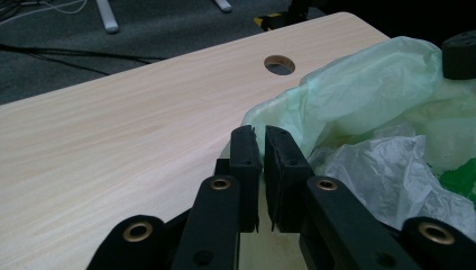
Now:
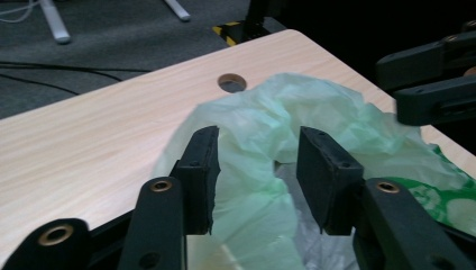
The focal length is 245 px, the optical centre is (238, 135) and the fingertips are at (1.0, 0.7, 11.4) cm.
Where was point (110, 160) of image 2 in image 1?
[154, 134]
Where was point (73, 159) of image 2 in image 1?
[118, 130]
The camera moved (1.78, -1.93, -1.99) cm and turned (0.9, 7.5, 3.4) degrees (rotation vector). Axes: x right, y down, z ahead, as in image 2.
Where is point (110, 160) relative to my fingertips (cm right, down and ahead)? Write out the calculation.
Match in image 1: (154, 134)
Lens distortion: small
Corrected for the turn = (154, 134) rotated by (-0.9, -7.5, -3.4) degrees = (116, 144)
Disparity in y = 144 − 160 = -16 px
Pixels from centre = 144 − 135 = 9 px
Depth = (focal length × move down − pixels from centre × move ahead) ÷ disparity = (245 × (-1.93) − 9 × (-1.99)) ÷ (-16) = (-472.85 − (-17.91)) ÷ (-16) = -454.94 ÷ (-16) = 28.4 cm
Right of the camera = (x − centre x) × depth ÷ focal length = (110 − 238) × 28.4 ÷ 245 = -14.8 cm
Down from the camera = (y − centre y) × depth ÷ focal length = (160 − 135) × 28.4 ÷ 245 = 2.9 cm
From the fingertips = (right, down, depth) − fingertips = (-14.8, 2.9, 28.4) − (1.0, 0.7, 11.4) = (-15.8, 2.2, 17.0) cm
Between the fingers? no
